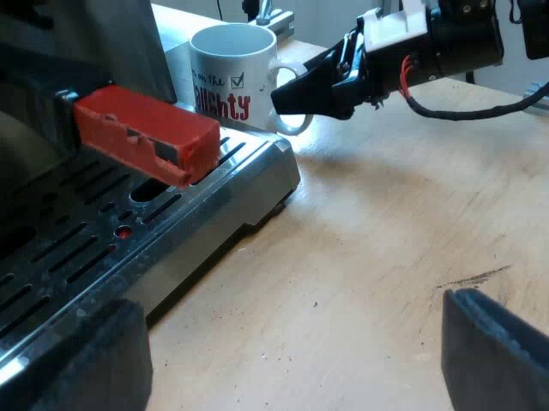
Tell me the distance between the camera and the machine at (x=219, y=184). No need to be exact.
37 cm
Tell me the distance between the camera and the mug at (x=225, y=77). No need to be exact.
46 cm
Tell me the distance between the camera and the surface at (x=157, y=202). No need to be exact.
36 cm
